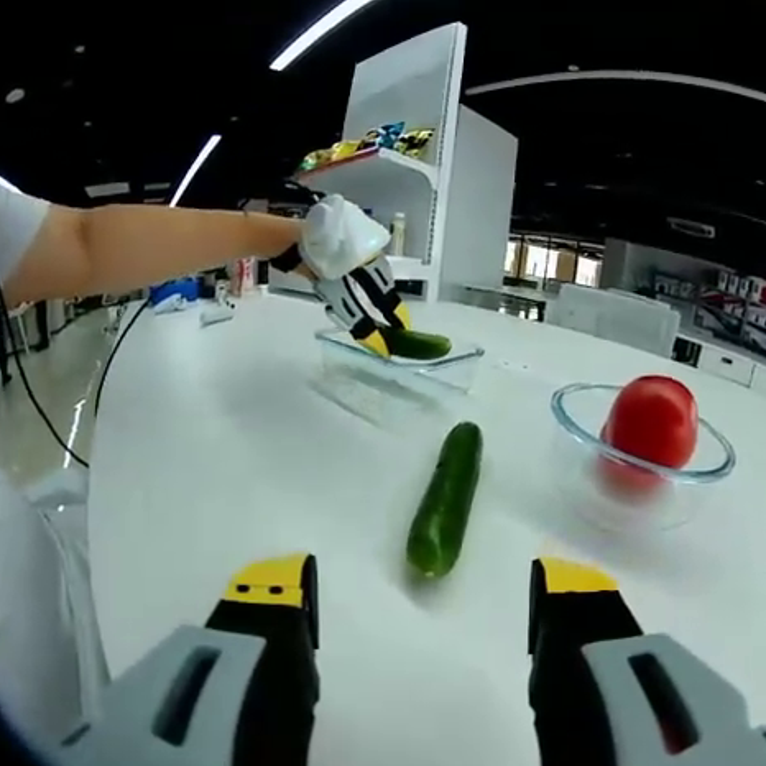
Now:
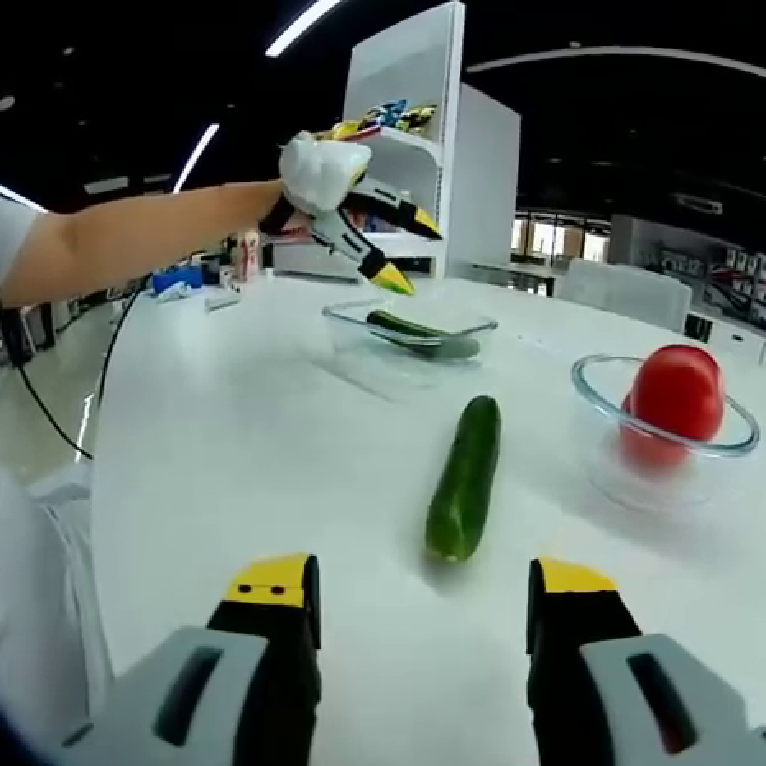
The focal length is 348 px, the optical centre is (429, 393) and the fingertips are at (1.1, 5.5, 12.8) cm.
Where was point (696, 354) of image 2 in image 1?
[670, 384]
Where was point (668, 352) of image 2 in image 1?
[643, 383]
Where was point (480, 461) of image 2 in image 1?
[460, 483]
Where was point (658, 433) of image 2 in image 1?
[631, 460]
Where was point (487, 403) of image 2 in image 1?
[470, 429]
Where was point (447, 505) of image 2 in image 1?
[427, 525]
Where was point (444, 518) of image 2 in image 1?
[424, 537]
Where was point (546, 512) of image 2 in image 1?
[523, 532]
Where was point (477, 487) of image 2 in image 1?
[456, 509]
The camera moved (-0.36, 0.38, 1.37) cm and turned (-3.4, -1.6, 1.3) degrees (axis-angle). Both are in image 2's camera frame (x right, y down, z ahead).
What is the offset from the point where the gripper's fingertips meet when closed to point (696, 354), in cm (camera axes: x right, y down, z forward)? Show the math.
Match in image 1: (670, 384)
Lens distortion: too large to triangulate
Depth ≈ 16.9 cm
Right of the camera ≈ 16.6 cm
Down from the camera ≈ -2.4 cm
Offset = (right, down, depth) − fingertips = (16.6, -2.4, 16.9) − (1.1, 5.5, 12.8) = (15.5, -7.9, 4.1) cm
Between the fingers? no
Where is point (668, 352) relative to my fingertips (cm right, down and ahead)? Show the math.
Match in image 1: (643, 383)
Lens distortion: too large to triangulate
Depth ≈ 18.2 cm
Right of the camera ≈ 15.2 cm
Down from the camera ≈ -2.6 cm
Offset = (right, down, depth) − fingertips = (15.2, -2.6, 18.2) − (1.1, 5.5, 12.8) = (14.1, -8.1, 5.4) cm
Between the fingers? no
